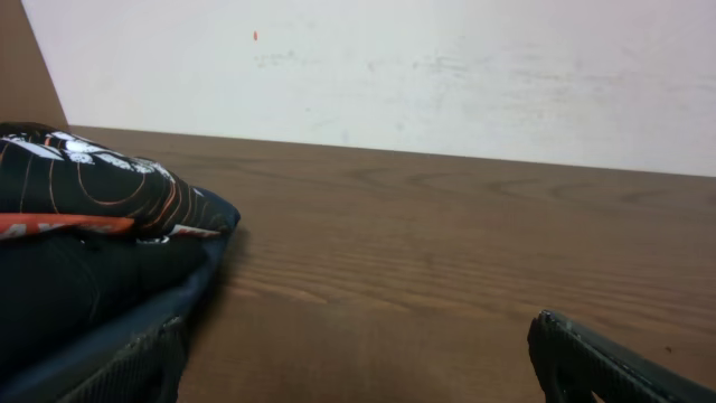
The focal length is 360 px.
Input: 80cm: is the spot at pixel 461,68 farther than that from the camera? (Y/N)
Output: N
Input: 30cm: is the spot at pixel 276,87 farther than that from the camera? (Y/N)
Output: Y
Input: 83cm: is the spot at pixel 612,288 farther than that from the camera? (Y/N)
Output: N
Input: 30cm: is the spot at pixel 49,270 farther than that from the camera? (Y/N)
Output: N
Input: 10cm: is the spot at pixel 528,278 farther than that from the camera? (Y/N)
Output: Y
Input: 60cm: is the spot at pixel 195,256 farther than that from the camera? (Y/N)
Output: N
